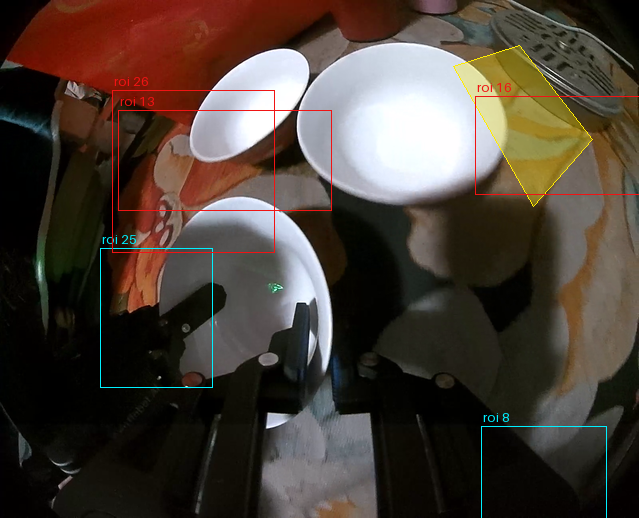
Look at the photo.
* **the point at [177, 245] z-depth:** 12.4 cm.
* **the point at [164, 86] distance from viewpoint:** 17.6 cm.
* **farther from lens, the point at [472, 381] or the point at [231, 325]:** The point at [231, 325].
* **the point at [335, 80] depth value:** 12.1 cm.
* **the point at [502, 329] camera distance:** 10.5 cm.
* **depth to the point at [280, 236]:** 11.6 cm.
